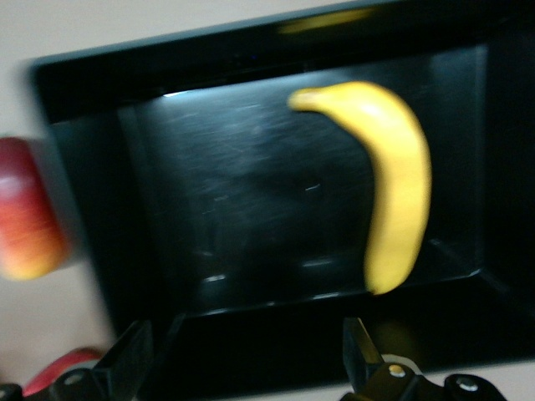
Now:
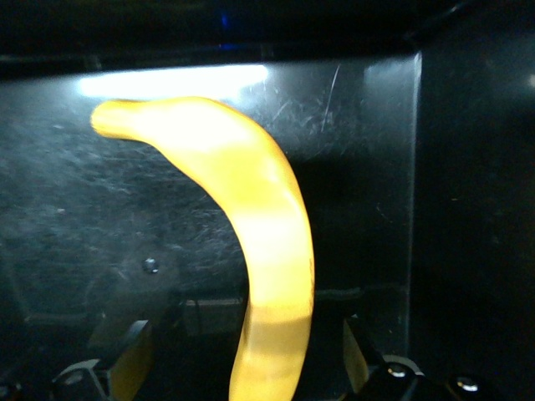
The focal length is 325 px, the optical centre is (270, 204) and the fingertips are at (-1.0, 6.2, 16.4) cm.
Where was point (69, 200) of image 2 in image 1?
[268, 151]
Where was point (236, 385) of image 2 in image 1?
[375, 259]
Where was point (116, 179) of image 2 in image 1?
[294, 137]
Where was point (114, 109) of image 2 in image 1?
[303, 93]
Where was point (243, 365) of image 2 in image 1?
[382, 241]
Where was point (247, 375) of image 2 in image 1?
[385, 248]
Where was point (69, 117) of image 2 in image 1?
[270, 101]
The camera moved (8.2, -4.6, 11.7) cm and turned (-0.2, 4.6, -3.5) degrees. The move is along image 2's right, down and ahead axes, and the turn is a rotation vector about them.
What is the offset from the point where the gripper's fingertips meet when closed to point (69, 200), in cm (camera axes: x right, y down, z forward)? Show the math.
Match in image 1: (268, 151)
Lens distortion: small
Without the rotation = (268, 151) rotated by (0.2, -4.6, 3.5) degrees = (245, 149)
Disparity in x = 245 - 69 = 176 px
Pixels from centre = 245 - 270 = -25 px
Depth = (focal length · move right - pixels from centre · move ahead) / disparity = (325 · 8.2 - (-25) · 11.7) / 176 = (2665 - (-292.5)) / 176 = 2957.5 / 176 = 16.8 cm
Right of the camera = (x - centre x) · depth / focal length = (69 - 270) · 16.8 / 325 = -10.4 cm
Down from the camera = (y - centre y) · depth / focal length = (200 - 204) · 16.8 / 325 = -0.2 cm
Offset = (right, down, depth) - fingertips = (-10.4, -0.2, 16.8) - (-1.0, 6.2, 16.4) = (-9.4, -6.4, 0.4) cm
Between the fingers? no
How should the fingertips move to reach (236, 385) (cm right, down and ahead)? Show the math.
Match in image 1: (375, 259)
Lens distortion: small
Without the rotation = (375, 259) rotated by (0.2, -4.6, 3.5) degrees = (343, 262)
Disparity in y = 262 - 385 = -123 px
Pixels from centre = 262 - 204 = 58 px
Depth = (focal length · move down - pixels from centre · move ahead) / disparity = (325 · (-4.6) - 58 · 11.7) / (-123) = (-1495 - 678.6) / (-123) = -2173.6 / (-123) = 17.7 cm
Right of the camera = (x - centre x) · depth / focal length = (236 - 270) · 17.7 / 325 = -1.9 cm
Down from the camera = (y - centre y) · depth / focal length = (385 - 204) · 17.7 / 325 = 9.9 cm
Offset = (right, down, depth) - fingertips = (-1.9, 9.9, 17.7) - (-1.0, 6.2, 16.4) = (-0.9, 3.7, 1.3) cm
Between the fingers? no
